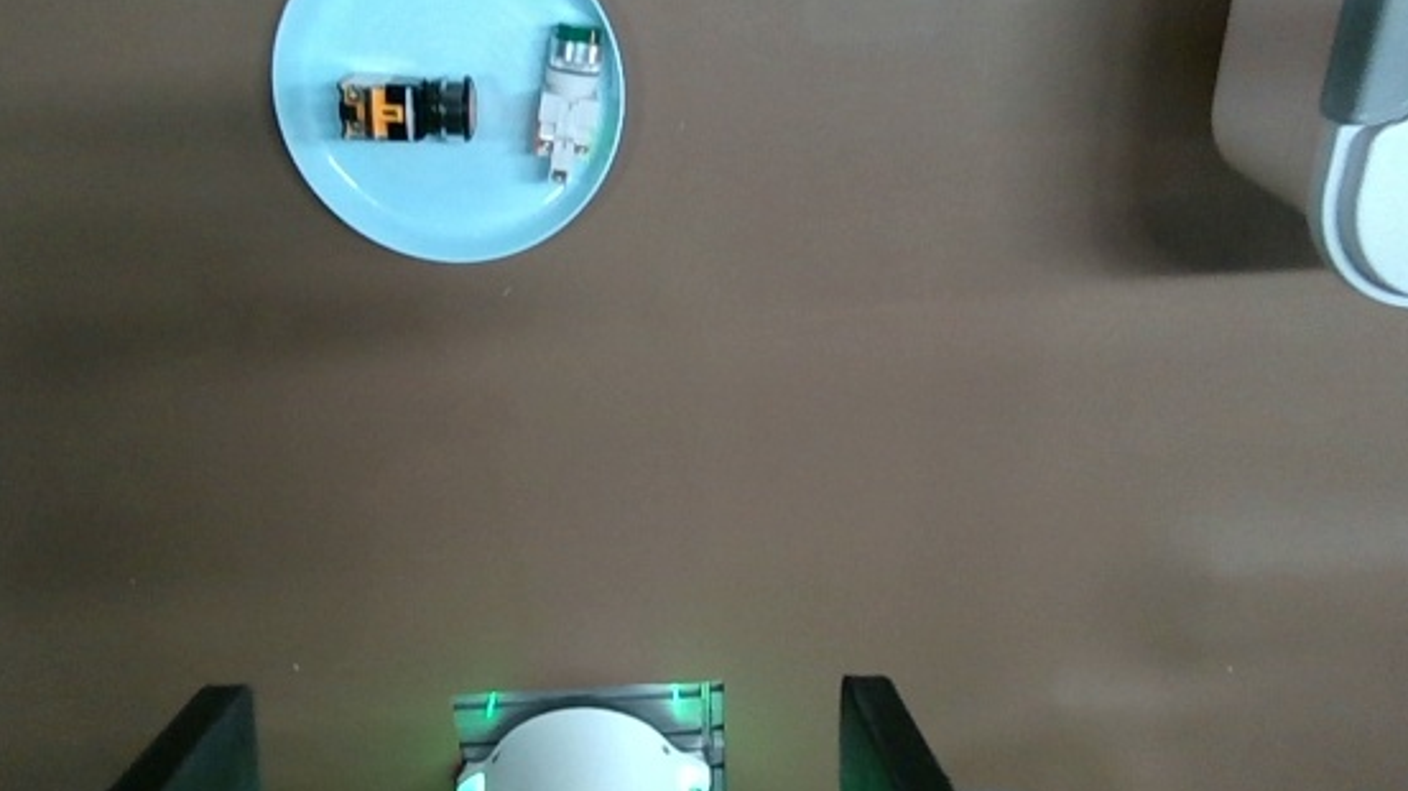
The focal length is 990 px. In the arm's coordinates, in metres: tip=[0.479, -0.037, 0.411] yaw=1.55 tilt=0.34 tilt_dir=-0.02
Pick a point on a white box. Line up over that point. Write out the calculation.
White box: at (1355, 11)
Where the gripper would land: (593, 136)
Offset right in the picture ≈ 0.304 m
Offset up in the picture ≈ 0.071 m
Picture right, in the arm's axes = (cos(yaw), sin(yaw)) = (cos(1.55), sin(1.55)) = (0.021, 1.000)
Picture up, in the arm's axes = (-sin(yaw), cos(yaw)) = (-1.000, 0.021)
Move = offset right * picture right + offset up * picture up = 0.304 * (0.021, 1.000) + 0.071 * (-1.000, 0.021) = (-0.065, 0.305) m
Target = tip + move = (0.479, -0.037) + (-0.065, 0.305) = (0.414, 0.268) m
Distance to move = sqrt((-0.065)^2 + 0.305^2) = 0.312 m
Already lined up (within 0.02 m)? 0.312 >= 0.02, so no
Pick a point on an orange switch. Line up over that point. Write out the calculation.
Orange switch: at (401, 110)
Where the gripper would land: (593, 136)
Offset right in the picture ≈ -0.097 m
Offset up in the picture ≈ 0.017 m
Picture right, in the arm's axes = (cos(yaw), sin(yaw)) = (cos(1.55), sin(1.55)) = (0.021, 1.000)
Picture up, in the arm's axes = (-sin(yaw), cos(yaw)) = (-1.000, 0.021)
Move = offset right * picture right + offset up * picture up = -0.097 * (0.021, 1.000) + 0.017 * (-1.000, 0.021) = (-0.019, -0.097) m
Target = tip + move = (0.479, -0.037) + (-0.019, -0.097) = (0.460, -0.134) m
Distance to move = sqrt((-0.019)^2 + (-0.097)^2) = 0.099 m
Already lined up (within 0.02 m)? 0.099 >= 0.02, so no
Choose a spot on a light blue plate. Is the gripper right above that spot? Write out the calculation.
Light blue plate: at (445, 202)
Where the gripper would land: (593, 136)
Offset right in the picture ≈ -0.085 m
Offset up in the picture ≈ -0.043 m
Picture right, in the arm's axes = (cos(yaw), sin(yaw)) = (cos(1.55), sin(1.55)) = (0.021, 1.000)
Picture up, in the arm's axes = (-sin(yaw), cos(yaw)) = (-1.000, 0.021)
Move = offset right * picture right + offset up * picture up = -0.085 * (0.021, 1.000) + (-0.043) * (-1.000, 0.021) = (0.041, -0.086) m
Target = tip + move = (0.479, -0.037) + (0.041, -0.086) = (0.520, -0.123) m
Distance to move = sqrt(0.041^2 + (-0.086)^2) = 0.095 m
Lined up (within 0.02 m)? 0.095 >= 0.02, so no
